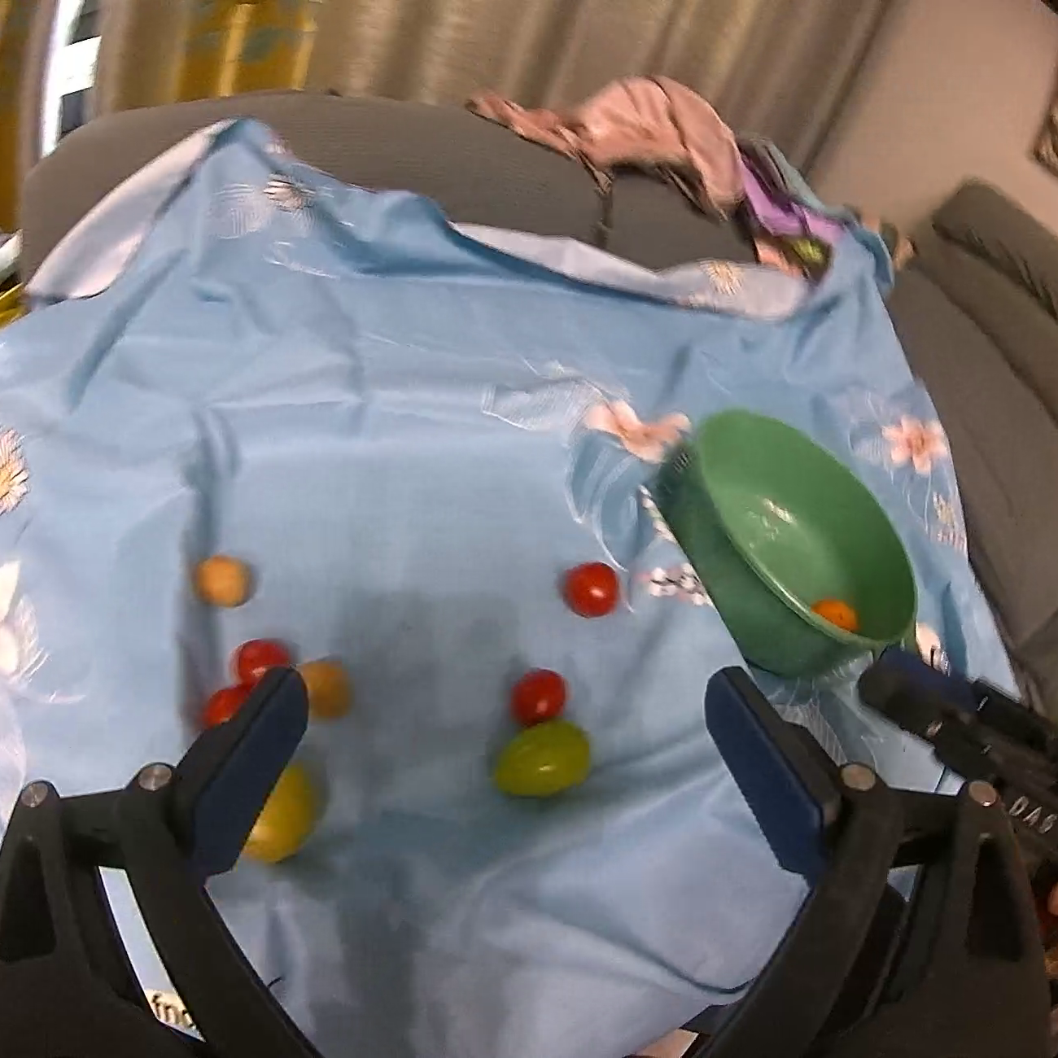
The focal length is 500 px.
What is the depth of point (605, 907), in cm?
17.4
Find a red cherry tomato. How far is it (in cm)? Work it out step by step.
Pixel: (536, 697)
Edges: (510, 706), (566, 685)
Apparent span = √((566 − 510)² + (706 − 685)²) = 60 px
Physical span ≈ 2.9 cm
Distance from the camera = focal length × physical span ÷ apparent span = 500 × 2.9 ÷ 60 = 24.2 cm
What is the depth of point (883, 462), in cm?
58.5
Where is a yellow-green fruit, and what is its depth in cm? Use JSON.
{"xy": [281, 814], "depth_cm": 15.1}
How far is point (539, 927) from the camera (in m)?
0.155
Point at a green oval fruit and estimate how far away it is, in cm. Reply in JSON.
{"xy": [541, 757], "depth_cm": 19.7}
